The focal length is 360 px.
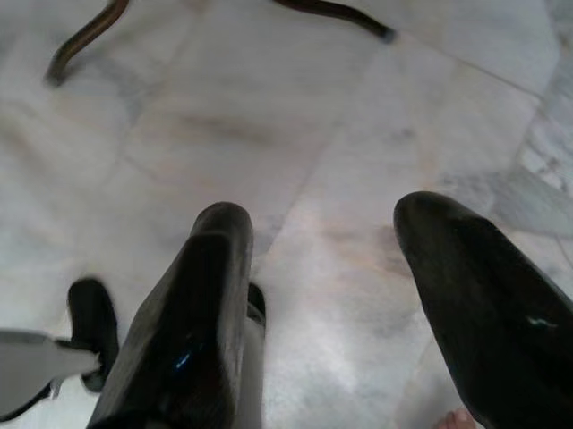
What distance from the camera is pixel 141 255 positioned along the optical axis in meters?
0.633

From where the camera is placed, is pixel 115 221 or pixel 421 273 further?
pixel 115 221

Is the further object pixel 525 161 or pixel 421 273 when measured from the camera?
pixel 525 161

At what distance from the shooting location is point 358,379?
0.609 meters

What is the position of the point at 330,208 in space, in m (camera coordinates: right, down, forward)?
(0.075, -0.002, 0.639)

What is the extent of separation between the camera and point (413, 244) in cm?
9.1

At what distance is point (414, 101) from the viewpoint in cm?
65.9

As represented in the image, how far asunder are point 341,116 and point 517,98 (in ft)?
1.075

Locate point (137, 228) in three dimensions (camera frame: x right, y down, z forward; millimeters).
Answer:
(-267, 33, 638)

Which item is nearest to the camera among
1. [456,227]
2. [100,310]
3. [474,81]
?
[456,227]

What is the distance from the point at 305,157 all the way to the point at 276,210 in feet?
0.356

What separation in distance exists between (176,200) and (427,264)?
60.6cm

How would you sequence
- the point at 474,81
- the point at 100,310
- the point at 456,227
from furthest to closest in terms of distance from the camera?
the point at 474,81, the point at 100,310, the point at 456,227

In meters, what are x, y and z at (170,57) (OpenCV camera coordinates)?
(-0.222, -0.287, 0.680)

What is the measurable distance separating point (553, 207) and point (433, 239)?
71.7cm

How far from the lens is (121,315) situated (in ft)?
2.048

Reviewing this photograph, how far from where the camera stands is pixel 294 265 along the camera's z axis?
2.068ft

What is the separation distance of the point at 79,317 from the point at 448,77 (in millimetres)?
770

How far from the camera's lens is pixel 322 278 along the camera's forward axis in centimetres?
62.7

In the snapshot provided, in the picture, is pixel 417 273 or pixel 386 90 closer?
pixel 417 273

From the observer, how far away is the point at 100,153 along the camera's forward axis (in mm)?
654

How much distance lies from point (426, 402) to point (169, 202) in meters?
0.556

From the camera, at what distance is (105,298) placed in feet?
2.050
